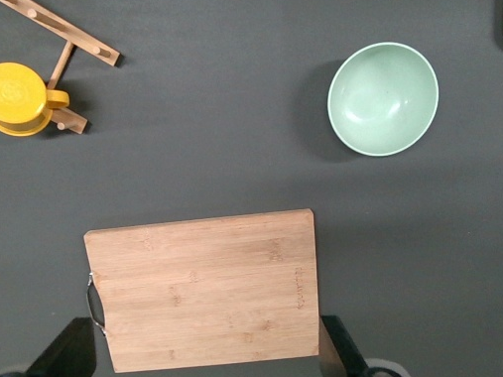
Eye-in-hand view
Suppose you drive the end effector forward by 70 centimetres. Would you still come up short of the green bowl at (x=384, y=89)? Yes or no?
no
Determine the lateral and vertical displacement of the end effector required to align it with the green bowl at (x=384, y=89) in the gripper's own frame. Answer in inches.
right 8.2 inches / up 6.7 inches
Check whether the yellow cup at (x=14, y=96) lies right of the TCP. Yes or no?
no
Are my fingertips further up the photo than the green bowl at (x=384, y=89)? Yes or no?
no
